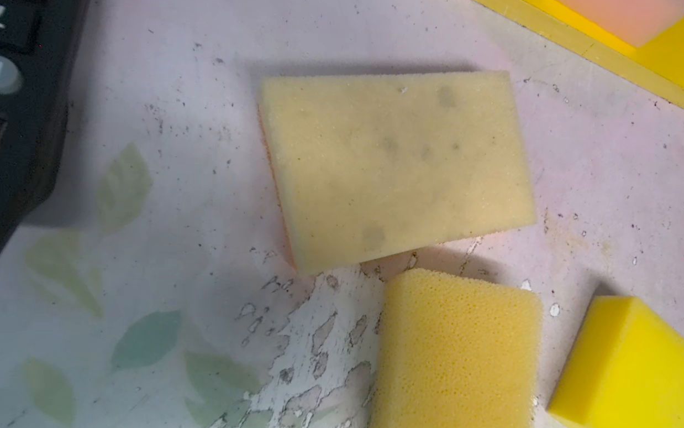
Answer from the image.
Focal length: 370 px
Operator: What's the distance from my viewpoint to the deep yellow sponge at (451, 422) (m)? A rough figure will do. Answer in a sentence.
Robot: It's 0.14 metres away.
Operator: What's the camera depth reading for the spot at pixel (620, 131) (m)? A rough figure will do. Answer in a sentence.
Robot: The depth is 0.22 metres.
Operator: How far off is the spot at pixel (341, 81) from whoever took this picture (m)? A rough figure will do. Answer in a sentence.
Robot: It's roughly 0.16 metres from the lens.
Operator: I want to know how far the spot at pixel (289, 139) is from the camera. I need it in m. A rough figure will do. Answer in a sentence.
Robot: The spot at pixel (289, 139) sits about 0.15 metres away.
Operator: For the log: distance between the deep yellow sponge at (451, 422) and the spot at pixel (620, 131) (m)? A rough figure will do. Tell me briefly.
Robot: Estimated: 0.20 metres.
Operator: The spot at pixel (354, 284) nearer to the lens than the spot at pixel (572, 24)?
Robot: yes
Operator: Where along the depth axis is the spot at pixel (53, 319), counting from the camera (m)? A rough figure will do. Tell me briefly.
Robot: 0.14 metres from the camera.
